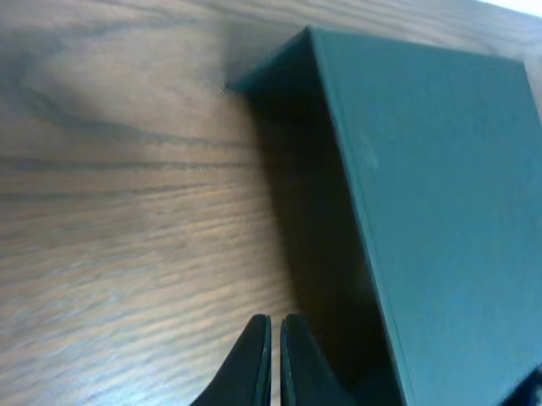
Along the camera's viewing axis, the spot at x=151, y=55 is 7.7 inches out.
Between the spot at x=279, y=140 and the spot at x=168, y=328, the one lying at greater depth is the spot at x=279, y=140.
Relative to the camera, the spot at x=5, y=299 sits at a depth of 5.6 inches.
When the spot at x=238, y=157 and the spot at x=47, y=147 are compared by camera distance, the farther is the spot at x=238, y=157.
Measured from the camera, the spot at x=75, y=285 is 6.2 inches away.
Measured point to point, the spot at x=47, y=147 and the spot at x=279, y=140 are 5.0 inches apart.
